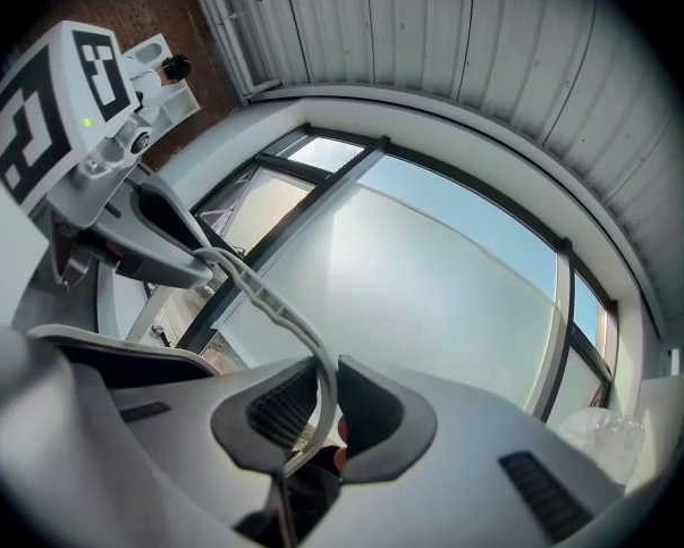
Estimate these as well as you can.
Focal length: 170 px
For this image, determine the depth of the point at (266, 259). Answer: 84.6 cm
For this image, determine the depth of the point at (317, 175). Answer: 106.8 cm
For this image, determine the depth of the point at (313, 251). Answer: 92.2 cm
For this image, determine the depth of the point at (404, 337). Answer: 71.1 cm
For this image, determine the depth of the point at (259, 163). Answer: 129.0 cm
